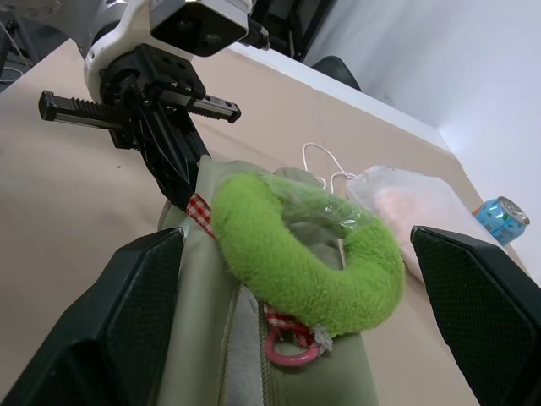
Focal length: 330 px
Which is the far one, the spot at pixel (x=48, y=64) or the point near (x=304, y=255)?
The spot at pixel (x=48, y=64).
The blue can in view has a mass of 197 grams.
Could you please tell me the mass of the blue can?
The blue can has a mass of 197 grams.
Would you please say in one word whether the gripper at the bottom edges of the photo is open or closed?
Open
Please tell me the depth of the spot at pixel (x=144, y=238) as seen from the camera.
86 mm.
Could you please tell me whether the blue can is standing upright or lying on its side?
Lying on its side
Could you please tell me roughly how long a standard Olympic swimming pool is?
About 50 metres
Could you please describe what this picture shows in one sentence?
A robot's wrist camera looks over a tabletop where a fuzzy lime-green ring with a pink loop rests on a grey-green fabric item, with another robot gripper, a plastic bag and a blue can nearby.
